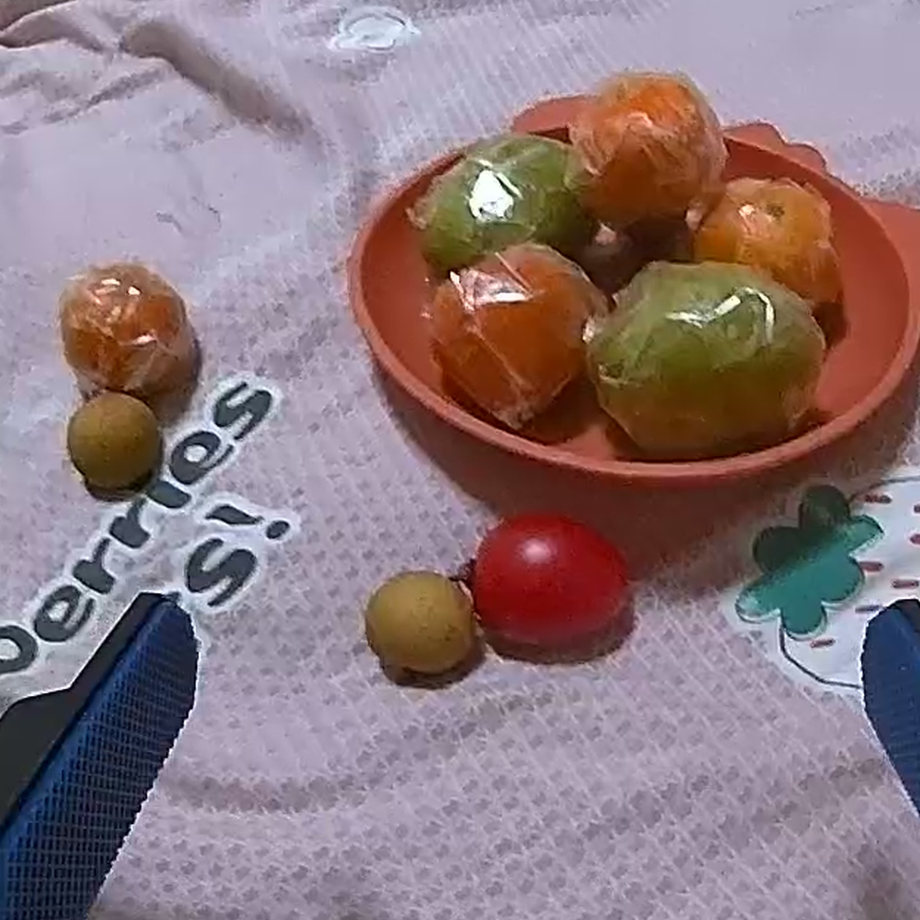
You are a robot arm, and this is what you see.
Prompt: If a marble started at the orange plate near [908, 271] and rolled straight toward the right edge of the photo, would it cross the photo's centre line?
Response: No.

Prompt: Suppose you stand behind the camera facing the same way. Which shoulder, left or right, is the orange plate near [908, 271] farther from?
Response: Left.

